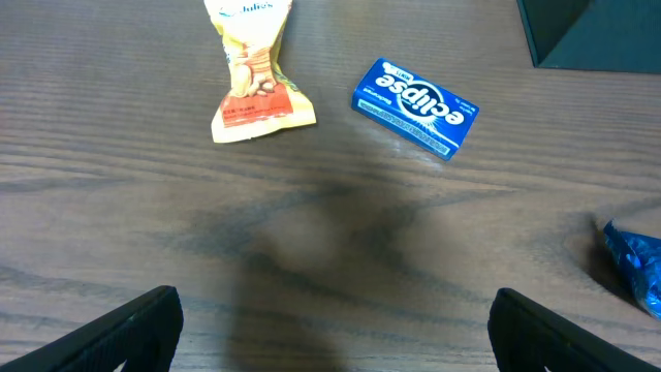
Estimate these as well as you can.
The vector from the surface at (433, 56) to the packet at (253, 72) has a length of 142mm.
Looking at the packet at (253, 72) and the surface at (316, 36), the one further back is the surface at (316, 36).
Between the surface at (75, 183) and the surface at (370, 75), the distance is 200mm.
